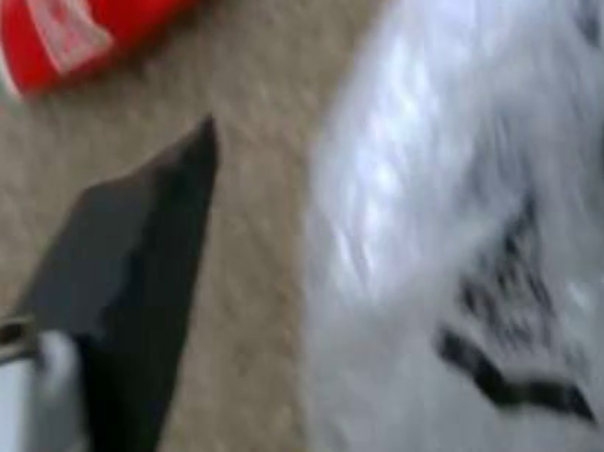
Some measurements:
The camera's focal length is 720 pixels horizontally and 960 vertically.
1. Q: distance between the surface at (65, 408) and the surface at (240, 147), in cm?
Approximately 13.9 cm
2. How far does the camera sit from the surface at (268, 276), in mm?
Approximately 195 mm
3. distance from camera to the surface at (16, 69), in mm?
Approximately 251 mm
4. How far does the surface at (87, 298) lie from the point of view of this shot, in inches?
Approximately 3.4 in
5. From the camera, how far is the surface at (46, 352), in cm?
Approximately 8.1 cm
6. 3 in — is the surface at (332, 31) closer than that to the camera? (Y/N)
N
